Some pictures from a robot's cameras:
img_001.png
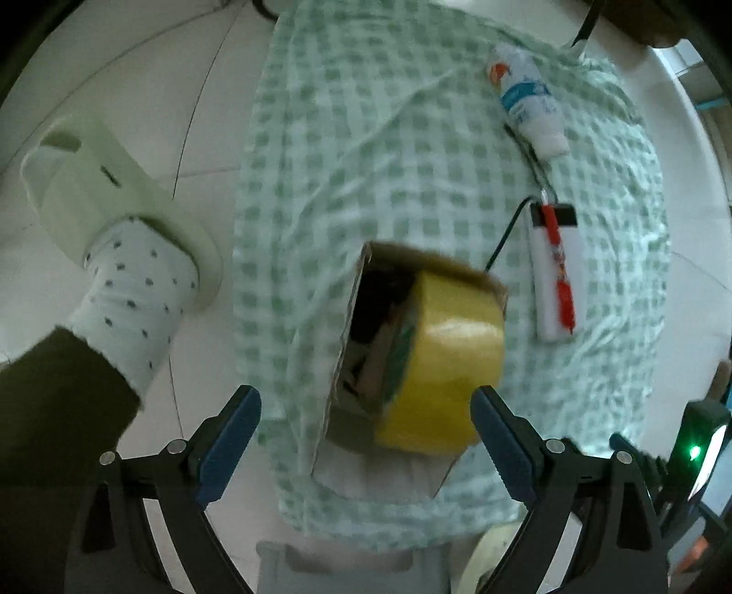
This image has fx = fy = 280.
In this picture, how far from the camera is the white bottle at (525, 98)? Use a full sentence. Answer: The camera sees the white bottle at (525, 98) at a depth of 18.7 centimetres.
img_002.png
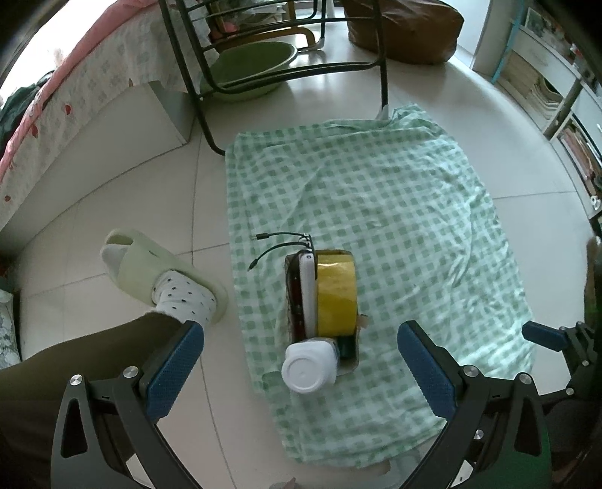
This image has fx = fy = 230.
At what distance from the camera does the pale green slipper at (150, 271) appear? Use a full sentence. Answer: In this image, the depth of the pale green slipper at (150, 271) is roughly 29.5 centimetres.
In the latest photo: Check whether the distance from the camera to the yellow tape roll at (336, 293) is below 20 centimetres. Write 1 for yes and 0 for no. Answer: 0
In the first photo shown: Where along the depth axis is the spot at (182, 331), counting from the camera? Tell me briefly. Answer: The depth at the spot at (182, 331) is 26.5 centimetres.
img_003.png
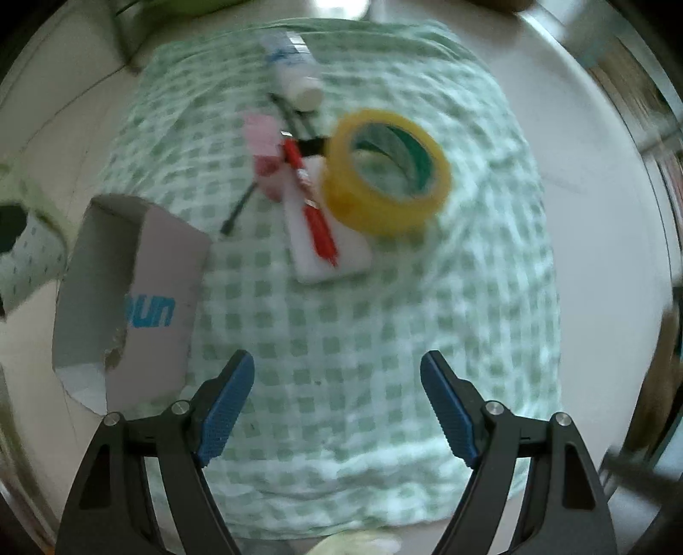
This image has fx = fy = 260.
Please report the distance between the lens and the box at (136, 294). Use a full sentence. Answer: The z-distance from the camera to the box at (136, 294) is 14.2 centimetres.
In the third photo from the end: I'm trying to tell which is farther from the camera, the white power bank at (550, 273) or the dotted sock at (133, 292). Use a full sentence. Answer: Of the two, the white power bank at (550, 273) and the dotted sock at (133, 292), the farther is the white power bank.
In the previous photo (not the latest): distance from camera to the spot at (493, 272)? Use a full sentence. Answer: The z-distance from the camera to the spot at (493, 272) is 36.5 centimetres.
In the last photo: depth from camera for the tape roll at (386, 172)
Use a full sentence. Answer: The tape roll at (386, 172) appears at a camera distance of 24.5 centimetres.
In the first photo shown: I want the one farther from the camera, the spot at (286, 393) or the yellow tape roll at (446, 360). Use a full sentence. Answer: Between the spot at (286, 393) and the yellow tape roll at (446, 360), the one lying at greater depth is the spot at (286, 393).
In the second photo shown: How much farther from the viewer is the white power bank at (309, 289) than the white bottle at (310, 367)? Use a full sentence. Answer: The distance from the camera to the white power bank at (309, 289) exceeds that to the white bottle at (310, 367) by 8.5 centimetres.
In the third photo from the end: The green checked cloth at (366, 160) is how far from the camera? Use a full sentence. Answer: Along the camera's viewing axis, the green checked cloth at (366, 160) is 23.6 centimetres out.
